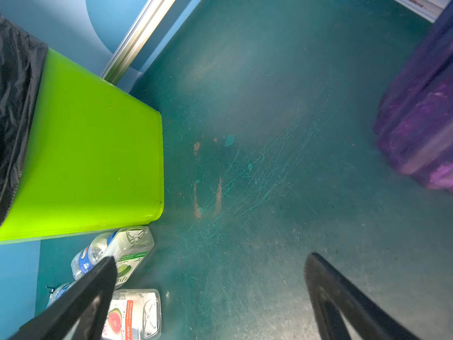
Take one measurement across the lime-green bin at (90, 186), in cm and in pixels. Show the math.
True span ≈ 20.9 cm
Edge pixels: (26, 151), (163, 200)
Span in the image = √((163 - 26)² + (200 - 151)²) = 145 px
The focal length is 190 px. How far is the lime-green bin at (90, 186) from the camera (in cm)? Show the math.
Depth = focal length · true span / span in the image = 190 · 20.9 / 145 = 27.4 cm
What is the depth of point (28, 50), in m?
0.243
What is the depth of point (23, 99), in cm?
22.5
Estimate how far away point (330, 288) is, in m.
0.080
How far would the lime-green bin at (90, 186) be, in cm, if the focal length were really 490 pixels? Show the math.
Depth = focal length · true span / span in the image = 490 · 20.9 / 145 = 70.6 cm
